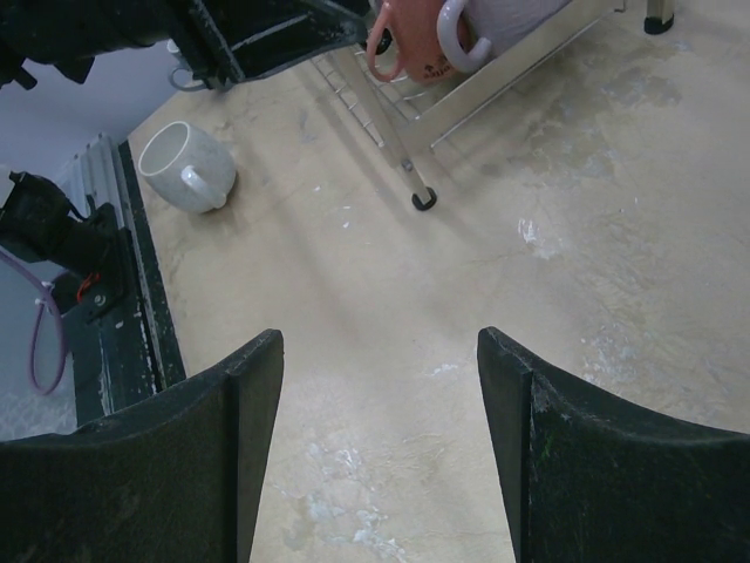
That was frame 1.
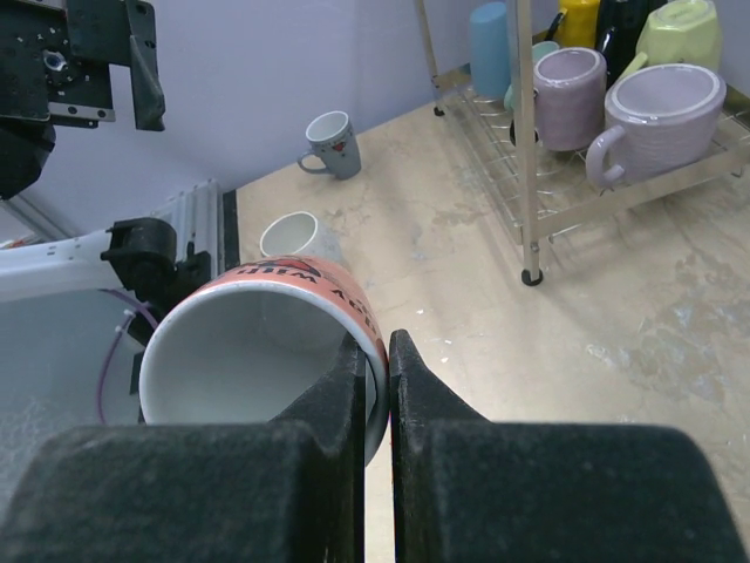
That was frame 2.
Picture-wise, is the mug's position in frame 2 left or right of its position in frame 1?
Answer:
right
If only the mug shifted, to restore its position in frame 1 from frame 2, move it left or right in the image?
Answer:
left
